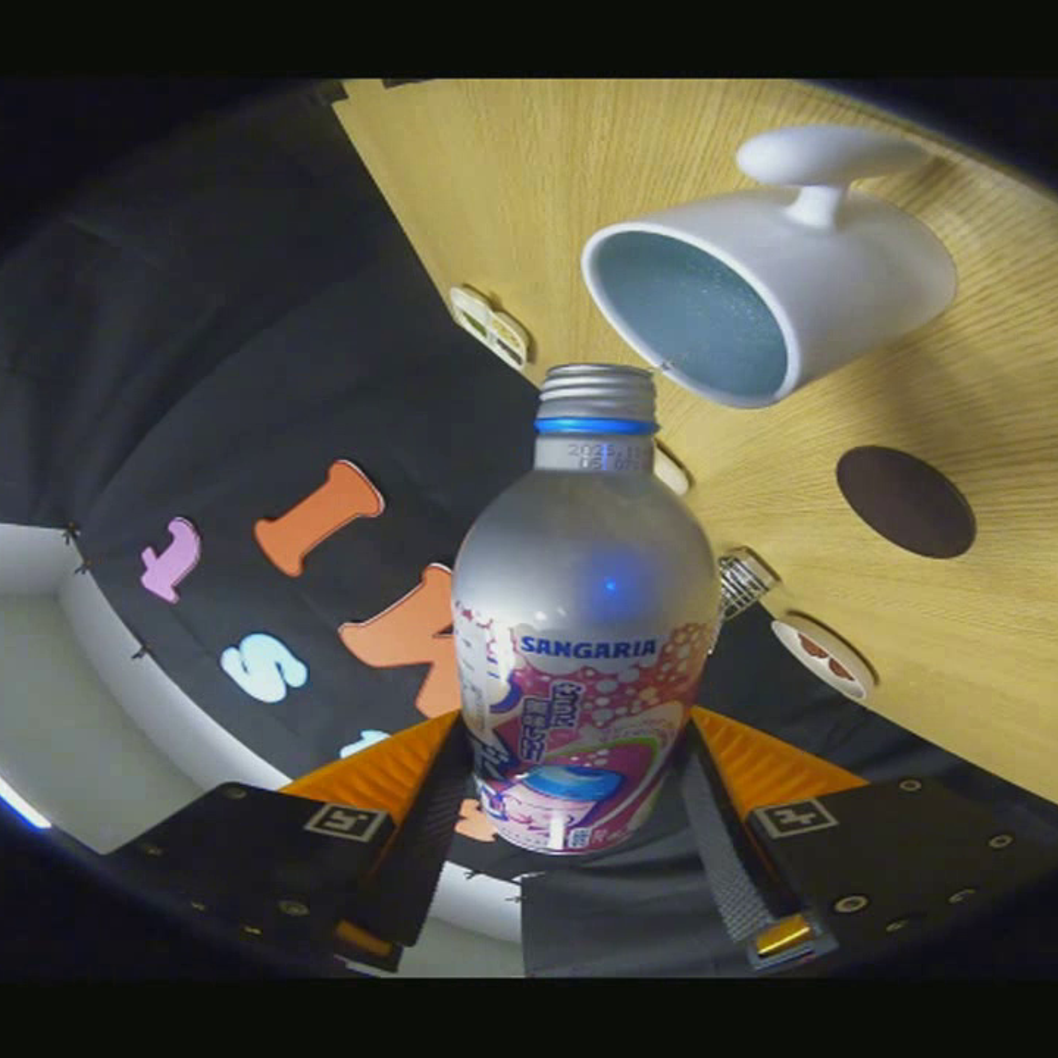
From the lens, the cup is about 7.6 centimetres away.
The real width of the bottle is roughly 5.9 centimetres.
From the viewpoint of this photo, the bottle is 9.1 centimetres away.
